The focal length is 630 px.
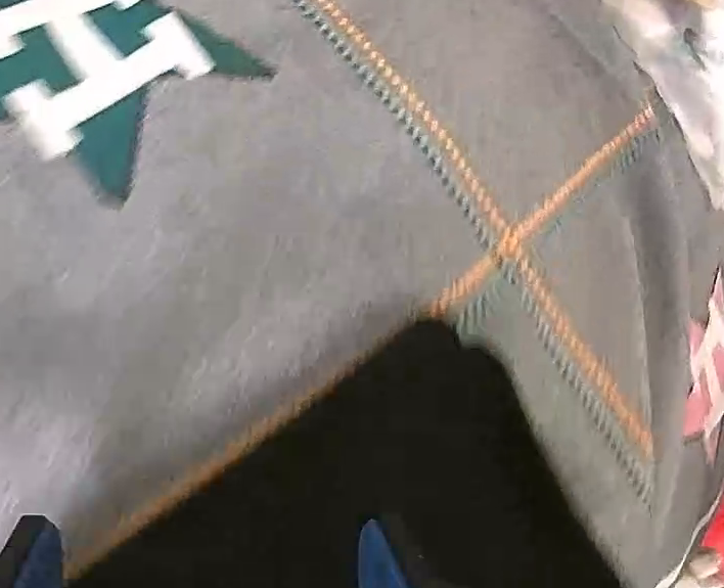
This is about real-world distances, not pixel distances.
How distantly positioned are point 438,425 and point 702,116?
0.28m

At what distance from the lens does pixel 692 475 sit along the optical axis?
0.888ft

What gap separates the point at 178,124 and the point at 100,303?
0.210ft

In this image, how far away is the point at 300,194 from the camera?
0.20 meters

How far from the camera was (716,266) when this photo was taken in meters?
0.33

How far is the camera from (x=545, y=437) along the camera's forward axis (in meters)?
0.21

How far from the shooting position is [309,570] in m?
0.16

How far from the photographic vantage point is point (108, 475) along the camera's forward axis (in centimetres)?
14.5

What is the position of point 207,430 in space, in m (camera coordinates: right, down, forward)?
(-0.041, 0.036, 0.161)

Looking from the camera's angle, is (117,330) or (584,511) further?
(584,511)

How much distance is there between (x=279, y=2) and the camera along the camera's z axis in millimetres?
226

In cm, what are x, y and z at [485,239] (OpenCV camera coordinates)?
(4.5, -2.0, 22.8)

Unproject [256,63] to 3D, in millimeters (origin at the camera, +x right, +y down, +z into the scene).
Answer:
(-34, -81, 209)

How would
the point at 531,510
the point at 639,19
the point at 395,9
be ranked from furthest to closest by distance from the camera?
the point at 639,19
the point at 395,9
the point at 531,510

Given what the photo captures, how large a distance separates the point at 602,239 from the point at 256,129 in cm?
15.6

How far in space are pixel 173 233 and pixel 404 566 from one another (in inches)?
4.62

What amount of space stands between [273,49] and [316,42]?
19 mm

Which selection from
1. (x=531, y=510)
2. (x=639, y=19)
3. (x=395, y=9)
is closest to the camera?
(x=531, y=510)

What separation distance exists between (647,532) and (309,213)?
19.1cm

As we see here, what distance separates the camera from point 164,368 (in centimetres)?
16.1

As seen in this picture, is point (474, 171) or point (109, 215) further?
point (474, 171)

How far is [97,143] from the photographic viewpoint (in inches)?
6.78
